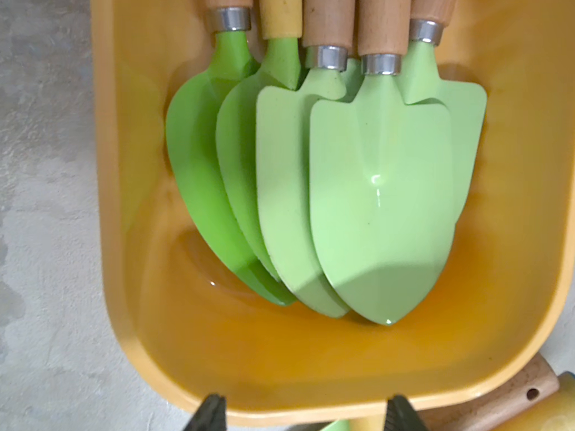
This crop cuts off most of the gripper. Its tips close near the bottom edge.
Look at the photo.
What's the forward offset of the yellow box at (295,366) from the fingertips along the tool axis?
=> 4.3 cm
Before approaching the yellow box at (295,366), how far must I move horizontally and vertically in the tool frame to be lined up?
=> 0.9 cm to the left, 3.2 cm down
